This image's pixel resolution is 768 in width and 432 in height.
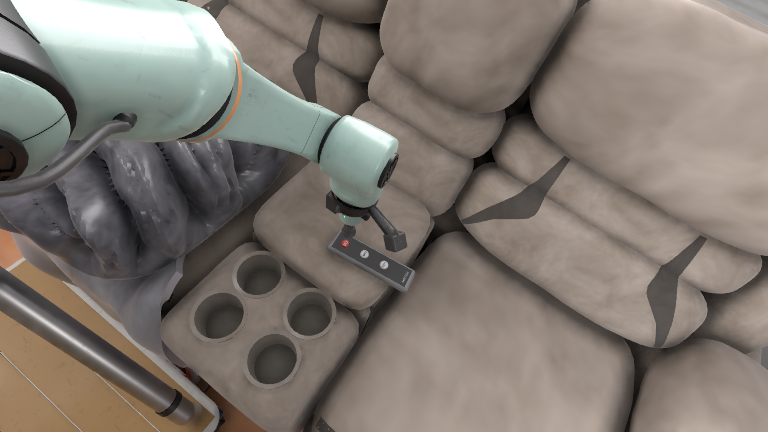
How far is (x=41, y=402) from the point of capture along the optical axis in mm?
888

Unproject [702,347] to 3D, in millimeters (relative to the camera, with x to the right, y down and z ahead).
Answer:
(587, 242, 692)

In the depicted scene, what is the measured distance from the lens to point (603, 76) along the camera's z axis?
568mm

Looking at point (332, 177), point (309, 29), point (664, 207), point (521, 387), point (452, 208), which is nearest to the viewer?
point (332, 177)

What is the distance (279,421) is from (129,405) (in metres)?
0.567

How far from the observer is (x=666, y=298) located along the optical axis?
2.235ft

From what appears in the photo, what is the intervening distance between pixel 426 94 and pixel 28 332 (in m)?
1.146

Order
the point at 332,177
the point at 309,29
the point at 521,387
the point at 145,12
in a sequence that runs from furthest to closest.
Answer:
the point at 309,29
the point at 521,387
the point at 332,177
the point at 145,12

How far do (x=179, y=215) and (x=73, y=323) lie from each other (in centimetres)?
33.7

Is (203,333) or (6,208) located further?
(203,333)

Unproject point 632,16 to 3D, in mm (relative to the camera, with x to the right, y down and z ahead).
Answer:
(353, -283, 533)

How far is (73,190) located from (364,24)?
0.612 metres

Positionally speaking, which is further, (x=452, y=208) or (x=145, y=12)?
(x=452, y=208)

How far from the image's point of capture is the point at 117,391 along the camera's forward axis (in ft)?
3.028

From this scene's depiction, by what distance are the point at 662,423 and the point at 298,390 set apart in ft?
1.949

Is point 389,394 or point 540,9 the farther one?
point 389,394

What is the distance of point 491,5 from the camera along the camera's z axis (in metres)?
0.568

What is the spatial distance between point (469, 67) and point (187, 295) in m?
0.630

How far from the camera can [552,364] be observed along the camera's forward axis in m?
0.732

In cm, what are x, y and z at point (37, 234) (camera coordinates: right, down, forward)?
(-51.4, 2.7, 55.7)

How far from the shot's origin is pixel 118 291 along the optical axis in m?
0.681

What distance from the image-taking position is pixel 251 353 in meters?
0.640

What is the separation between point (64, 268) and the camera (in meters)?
0.714
